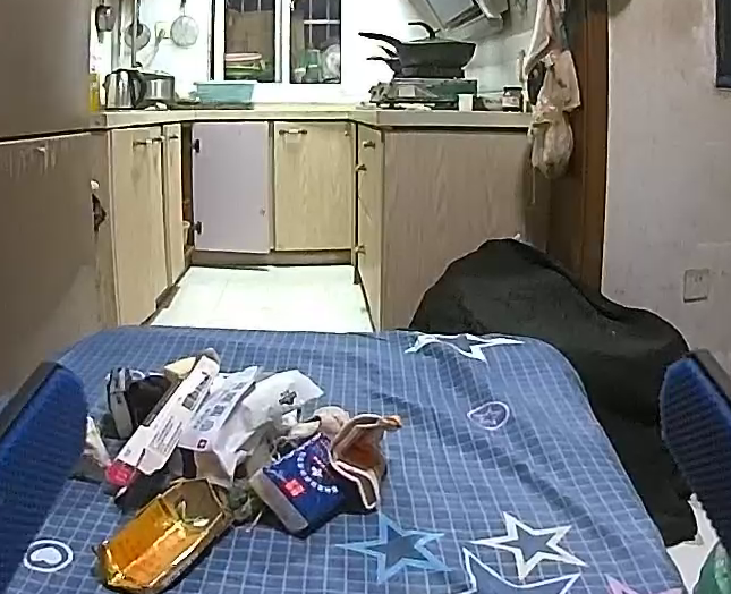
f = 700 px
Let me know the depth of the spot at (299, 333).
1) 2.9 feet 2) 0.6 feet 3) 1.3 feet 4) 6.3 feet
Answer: 1)
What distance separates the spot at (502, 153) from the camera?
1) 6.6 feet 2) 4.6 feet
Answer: 1)
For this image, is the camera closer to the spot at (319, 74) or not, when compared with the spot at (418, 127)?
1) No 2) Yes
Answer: 1)
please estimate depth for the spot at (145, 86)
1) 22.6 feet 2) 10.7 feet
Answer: 2)
